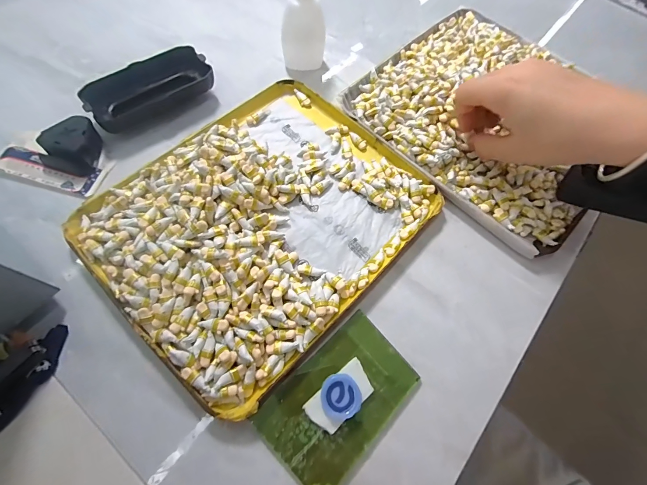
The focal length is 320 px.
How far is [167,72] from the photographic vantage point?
311 mm

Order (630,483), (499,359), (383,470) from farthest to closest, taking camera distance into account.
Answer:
(630,483) > (499,359) > (383,470)

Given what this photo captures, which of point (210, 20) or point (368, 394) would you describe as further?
point (210, 20)

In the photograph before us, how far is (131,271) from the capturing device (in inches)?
9.10

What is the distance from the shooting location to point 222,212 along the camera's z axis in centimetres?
25.1

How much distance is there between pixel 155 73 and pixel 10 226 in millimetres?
178

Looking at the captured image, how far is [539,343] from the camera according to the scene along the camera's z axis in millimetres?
1049

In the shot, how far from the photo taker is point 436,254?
10.68 inches

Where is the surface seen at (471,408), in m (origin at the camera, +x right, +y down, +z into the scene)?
(0.103, 0.115, 0.225)

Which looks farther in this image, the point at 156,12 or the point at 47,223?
the point at 156,12

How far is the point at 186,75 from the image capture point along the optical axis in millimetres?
318

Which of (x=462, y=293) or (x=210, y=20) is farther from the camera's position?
(x=210, y=20)

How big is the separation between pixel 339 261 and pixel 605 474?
3.934 feet

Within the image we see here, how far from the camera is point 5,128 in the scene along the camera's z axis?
29.1 cm

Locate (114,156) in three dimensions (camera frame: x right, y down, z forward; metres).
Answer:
(-0.186, -0.077, 0.289)

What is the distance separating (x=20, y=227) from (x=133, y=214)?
86mm

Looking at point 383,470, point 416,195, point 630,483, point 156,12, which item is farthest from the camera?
point 630,483

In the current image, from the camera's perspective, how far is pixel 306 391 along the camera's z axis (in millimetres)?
223

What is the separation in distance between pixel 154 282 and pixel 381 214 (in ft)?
0.607

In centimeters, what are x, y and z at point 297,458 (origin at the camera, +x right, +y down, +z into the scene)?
(-1.6, 13.5, 20.3)

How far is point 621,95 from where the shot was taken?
20.5 centimetres

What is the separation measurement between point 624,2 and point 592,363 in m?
0.975

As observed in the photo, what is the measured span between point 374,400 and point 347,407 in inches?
0.80
